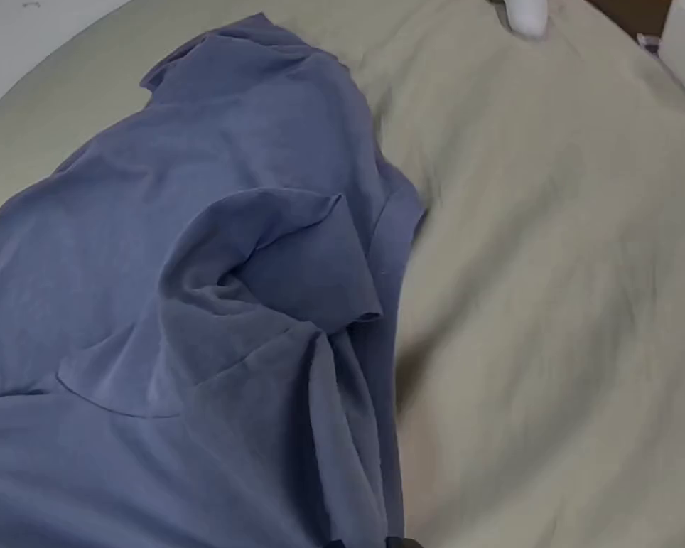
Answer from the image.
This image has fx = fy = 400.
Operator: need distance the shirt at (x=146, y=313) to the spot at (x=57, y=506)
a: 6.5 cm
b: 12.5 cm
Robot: b
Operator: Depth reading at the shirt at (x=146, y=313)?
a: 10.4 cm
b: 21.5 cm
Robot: b
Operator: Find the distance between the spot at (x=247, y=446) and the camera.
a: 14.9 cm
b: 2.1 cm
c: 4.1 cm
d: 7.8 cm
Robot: a
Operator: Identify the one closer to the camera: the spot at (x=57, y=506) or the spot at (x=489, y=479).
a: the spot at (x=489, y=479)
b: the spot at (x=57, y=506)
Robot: a
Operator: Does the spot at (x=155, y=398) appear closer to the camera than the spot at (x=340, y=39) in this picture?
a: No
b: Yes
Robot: b
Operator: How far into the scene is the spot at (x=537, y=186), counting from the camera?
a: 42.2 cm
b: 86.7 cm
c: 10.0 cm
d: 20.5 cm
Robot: d
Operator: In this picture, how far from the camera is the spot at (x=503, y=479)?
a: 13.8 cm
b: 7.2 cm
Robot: a
